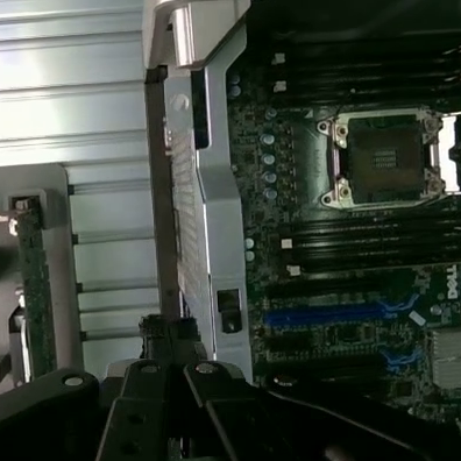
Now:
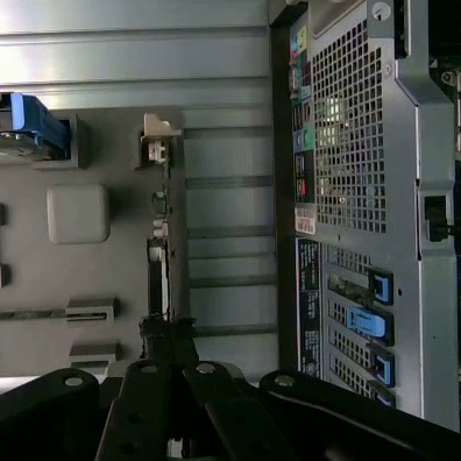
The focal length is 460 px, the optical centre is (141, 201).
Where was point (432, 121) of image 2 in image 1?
[221, 217]
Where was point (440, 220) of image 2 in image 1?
[234, 312]
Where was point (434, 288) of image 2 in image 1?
hidden
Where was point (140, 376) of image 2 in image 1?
on the gripper
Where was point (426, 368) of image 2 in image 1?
hidden
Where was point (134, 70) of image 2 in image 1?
[17, 129]
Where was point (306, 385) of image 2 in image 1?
on the gripper
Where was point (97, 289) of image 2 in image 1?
out of view
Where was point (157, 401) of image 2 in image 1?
on the gripper
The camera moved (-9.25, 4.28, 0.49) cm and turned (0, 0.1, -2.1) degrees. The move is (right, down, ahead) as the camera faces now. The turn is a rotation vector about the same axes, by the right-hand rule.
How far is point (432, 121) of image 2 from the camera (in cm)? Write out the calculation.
In image 1: (221, 217)
Lens distortion: small
Without the rotation = (221, 217) rotated by (0, -0.1, 2.1) degrees = (220, 220)
Shift in x = 220 - 432 = -212 px
Pixels from centre = 220 - 141 = 79 px
Depth = (focal length * move right - pixels from centre * move ahead) / shift = (460 * (-9.25) - 79 * 0.49) / (-212) = (-4255 - 38.71) / (-212) = -4293.71 / (-212) = 20.3 cm
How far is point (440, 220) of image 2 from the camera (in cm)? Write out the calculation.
In image 1: (234, 312)
Lens distortion: small
Without the rotation = (234, 312) rotated by (0, -0.1, 2.1) degrees = (229, 315)
Shift in x = 229 - 440 = -211 px
Pixels from centre = 229 - 141 = 88 px
Depth = (focal length * move right - pixels from centre * move ahead) / shift = (460 * (-9.25) - 88 * 0.49) / (-211) = (-4255 - 43.12) / (-211) = -4298.12 / (-211) = 20.4 cm
